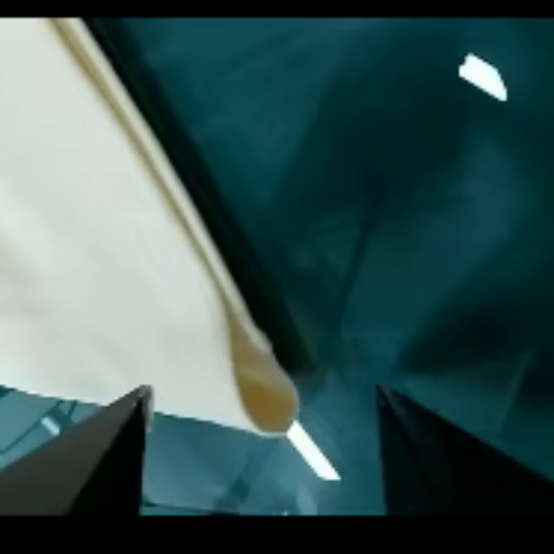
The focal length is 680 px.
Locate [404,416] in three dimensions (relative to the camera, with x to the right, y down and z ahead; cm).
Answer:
(2.7, 2.9, 14.5)

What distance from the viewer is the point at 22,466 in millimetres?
117

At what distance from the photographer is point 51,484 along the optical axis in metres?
0.110

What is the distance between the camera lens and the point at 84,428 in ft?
0.446

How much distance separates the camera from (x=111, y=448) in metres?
0.131

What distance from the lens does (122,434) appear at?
0.454ft

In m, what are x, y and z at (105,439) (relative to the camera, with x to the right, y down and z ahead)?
(-0.034, 0.032, 0.131)

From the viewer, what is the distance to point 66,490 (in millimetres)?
111

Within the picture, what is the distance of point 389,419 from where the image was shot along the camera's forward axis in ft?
0.495

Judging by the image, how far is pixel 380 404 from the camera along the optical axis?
0.520ft

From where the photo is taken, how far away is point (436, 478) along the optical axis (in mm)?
124
